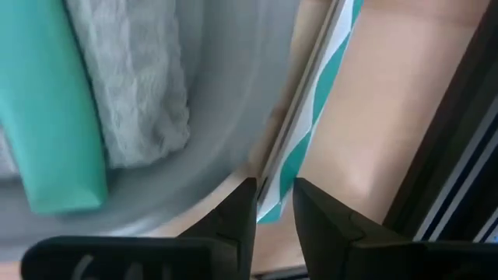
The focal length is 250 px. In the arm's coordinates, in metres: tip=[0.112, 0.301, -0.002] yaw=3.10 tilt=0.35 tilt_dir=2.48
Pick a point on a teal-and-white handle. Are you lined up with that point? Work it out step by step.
Teal-and-white handle: at (299, 148)
Where the gripper would land: (272, 181)
Gap right in the image ≈ 0.012 m
Gap up in the image ≈ 0.014 m
Image right, in the arm's axes = (cos(yaw), sin(yaw)) = (cos(3.10), sin(3.10)) = (-0.999, 0.042)
Image up, in the arm's axes = (-sin(yaw), cos(yaw)) = (-0.042, -0.999)
Move = gap right * image right + gap up * image up = 0.012 * (-0.999, 0.042) + 0.014 * (-0.042, -0.999) = (-0.013, -0.013) m
Goal = tip + move = (0.112, 0.301) + (-0.013, -0.013) = (0.099, 0.288) m
Distance to move = sqrt((-0.013)^2 + (-0.013)^2) = 0.018 m
Lined up (within 0.02 m)? 0.018 < 0.02, so yes
